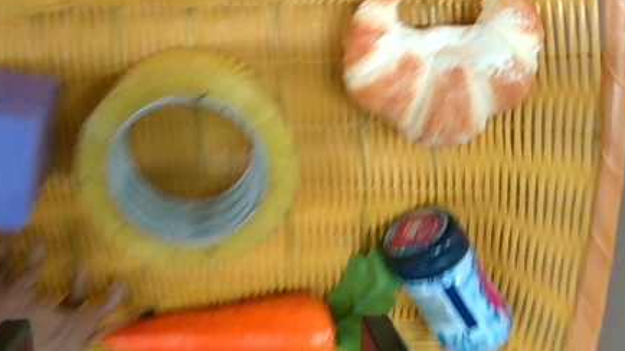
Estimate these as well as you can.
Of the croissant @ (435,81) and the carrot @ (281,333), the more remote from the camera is the carrot.
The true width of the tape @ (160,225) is 112 mm.
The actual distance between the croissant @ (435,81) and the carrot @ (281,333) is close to 174 mm.
